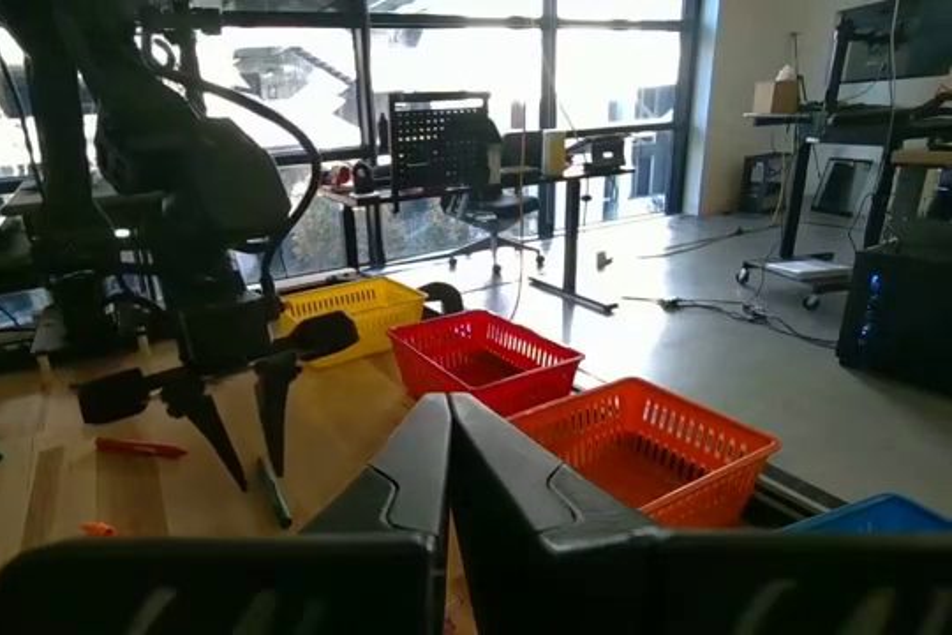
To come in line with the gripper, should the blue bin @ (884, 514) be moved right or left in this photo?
Left.

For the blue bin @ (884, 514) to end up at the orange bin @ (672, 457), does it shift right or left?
Left.

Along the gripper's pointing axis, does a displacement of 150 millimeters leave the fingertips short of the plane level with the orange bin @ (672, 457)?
Yes.

